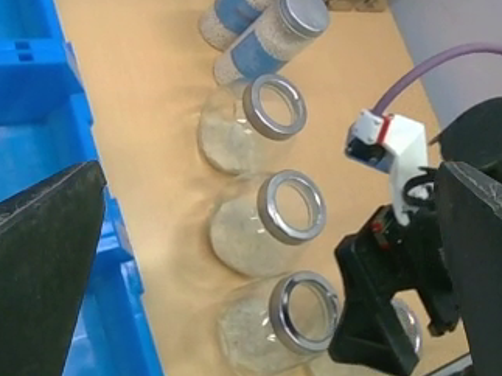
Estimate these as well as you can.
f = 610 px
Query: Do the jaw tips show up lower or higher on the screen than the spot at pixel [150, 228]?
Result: Higher
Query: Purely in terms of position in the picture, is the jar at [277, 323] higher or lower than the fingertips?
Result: Lower
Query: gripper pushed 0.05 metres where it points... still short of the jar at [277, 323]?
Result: Yes
